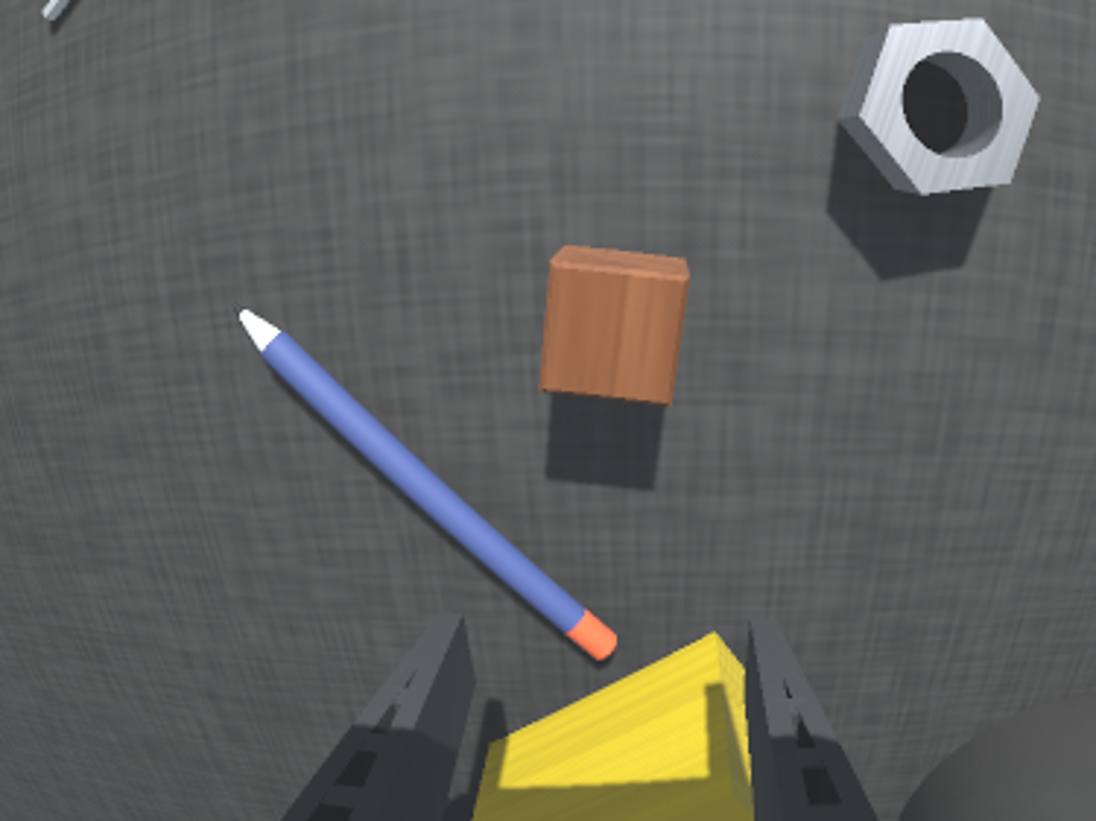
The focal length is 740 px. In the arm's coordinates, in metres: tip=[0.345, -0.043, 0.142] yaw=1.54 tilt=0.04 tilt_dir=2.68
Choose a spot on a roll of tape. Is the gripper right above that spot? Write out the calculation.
Roll of tape: at (1041, 819)
Where the gripper would land: (618, 517)
Error right in the picture ≈ 0.113 m
Error up in the picture ≈ -0.073 m
Picture right, in the arm's axes = (cos(yaw), sin(yaw)) = (cos(1.54), sin(1.54)) = (0.031, 1.000)
Picture up, in the arm's axes = (-sin(yaw), cos(yaw)) = (-1.000, 0.031)
Move = error right × picture right + error up × picture up = 0.113 × (0.031, 1.000) + (-0.073) × (-1.000, 0.031) = (0.077, 0.111) m
New position = tip + move = (0.345, -0.043) + (0.077, 0.111) = (0.422, 0.068) m
Distance to move = √(0.077² + 0.111²) = 0.135 m
Lined up (within 0.02 m)? 0.135 ≥ 0.02, so no
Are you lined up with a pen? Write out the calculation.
Pen: at (425, 486)
Where the gripper would land: (618, 517)
Error right in the picture ≈ -0.042 m
Error up in the picture ≈ 0.012 m
Picture right, in the arm's axes = (cos(yaw), sin(yaw)) = (cos(1.54), sin(1.54)) = (0.031, 1.000)
Picture up, in the arm's axes = (-sin(yaw), cos(yaw)) = (-1.000, 0.031)
Move = error right × picture right + error up × picture up = -0.042 × (0.031, 1.000) + 0.012 × (-1.000, 0.031) = (-0.013, -0.042) m
New position = tip + move = (0.345, -0.043) + (-0.013, -0.042) = (0.332, -0.085) m
Distance to move = √((-0.013)² + (-0.042)²) = 0.044 m
Lined up (within 0.02 m)? 0.044 ≥ 0.02, so no
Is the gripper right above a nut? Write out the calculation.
Nut: at (983, 94)
Where the gripper would land: (618, 517)
Error right in the picture ≈ 0.072 m
Error up in the picture ≈ 0.097 m
Picture right, in the arm's axes = (cos(yaw), sin(yaw)) = (cos(1.54), sin(1.54)) = (0.031, 1.000)
Picture up, in the arm's axes = (-sin(yaw), cos(yaw)) = (-1.000, 0.031)
Move = error right × picture right + error up × picture up = 0.072 × (0.031, 1.000) + 0.097 × (-1.000, 0.031) = (-0.095, 0.075) m
New position = tip + move = (0.345, -0.043) + (-0.095, 0.075) = (0.250, 0.032) m
Distance to move = √((-0.095)² + 0.075²) = 0.121 m
Lined up (within 0.02 m)? 0.121 ≥ 0.02, so no
